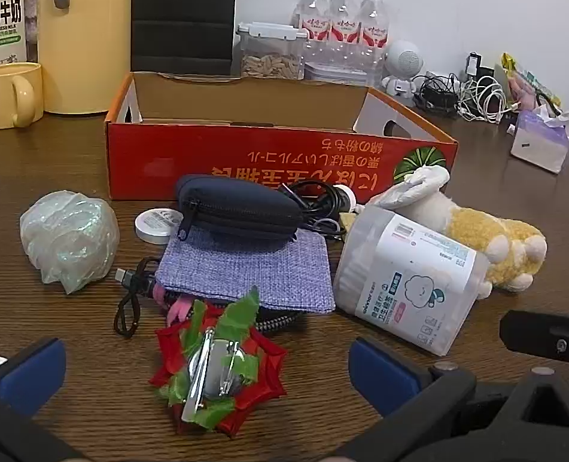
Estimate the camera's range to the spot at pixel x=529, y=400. about 7.7 cm
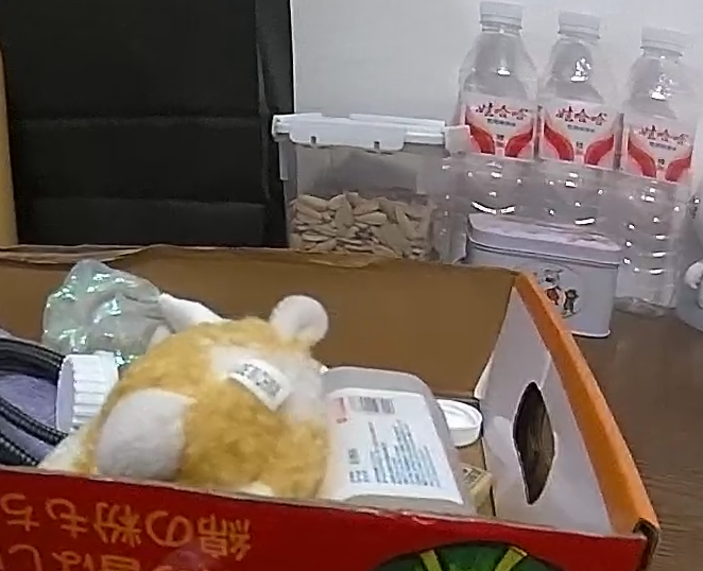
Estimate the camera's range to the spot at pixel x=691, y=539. about 28.9 cm
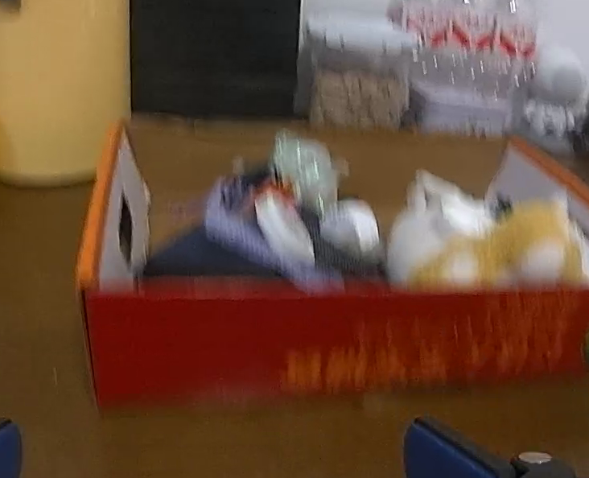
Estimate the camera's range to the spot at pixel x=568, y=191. about 41.5 cm
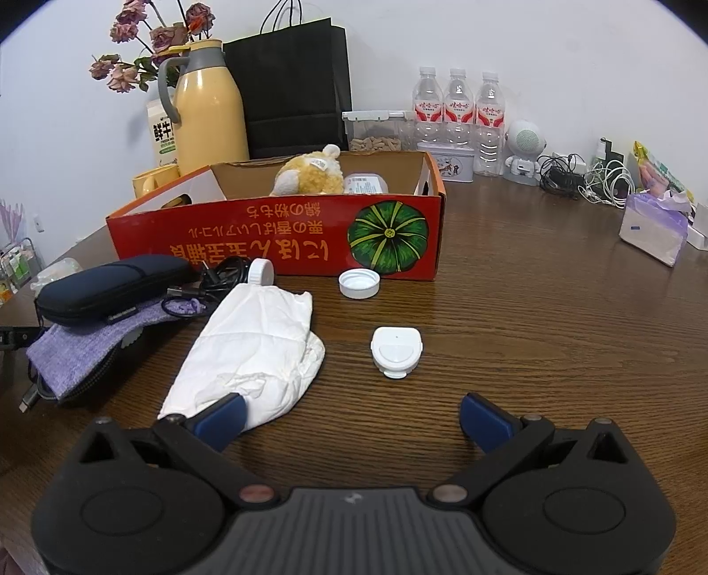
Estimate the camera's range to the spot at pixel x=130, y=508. about 4.3 cm
